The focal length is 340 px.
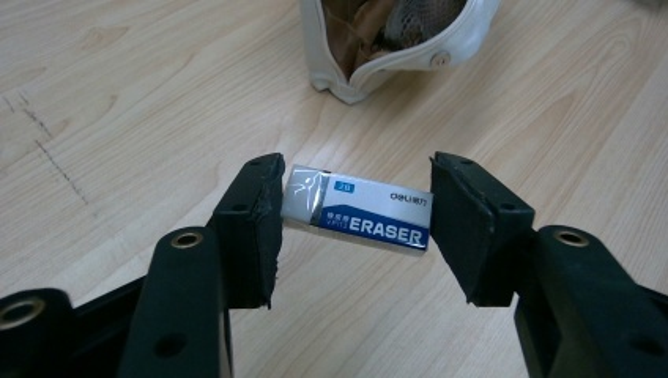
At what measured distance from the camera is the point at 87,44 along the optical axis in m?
0.261

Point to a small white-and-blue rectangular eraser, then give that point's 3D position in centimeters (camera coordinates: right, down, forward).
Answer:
(358, 208), at (0.7, 0.5, 9.6)

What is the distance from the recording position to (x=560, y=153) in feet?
0.794

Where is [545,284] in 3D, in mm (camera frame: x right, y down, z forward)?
(41, 18, 66)

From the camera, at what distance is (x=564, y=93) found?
27.4 centimetres

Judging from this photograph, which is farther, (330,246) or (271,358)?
(330,246)

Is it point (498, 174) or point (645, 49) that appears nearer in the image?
point (498, 174)

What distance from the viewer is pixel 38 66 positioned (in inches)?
9.69

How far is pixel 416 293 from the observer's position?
18.4 cm

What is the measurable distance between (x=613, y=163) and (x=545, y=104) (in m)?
0.063

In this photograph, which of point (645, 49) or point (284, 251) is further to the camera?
point (645, 49)

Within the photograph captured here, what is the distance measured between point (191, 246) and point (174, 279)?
1.0 centimetres

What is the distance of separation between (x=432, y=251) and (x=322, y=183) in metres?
0.121

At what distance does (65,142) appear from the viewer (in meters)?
0.215

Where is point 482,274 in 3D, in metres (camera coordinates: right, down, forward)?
(0.034, 0.020, 0.078)

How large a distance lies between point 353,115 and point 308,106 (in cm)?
3.4

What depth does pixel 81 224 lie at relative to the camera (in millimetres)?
189

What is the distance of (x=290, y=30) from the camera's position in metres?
0.287
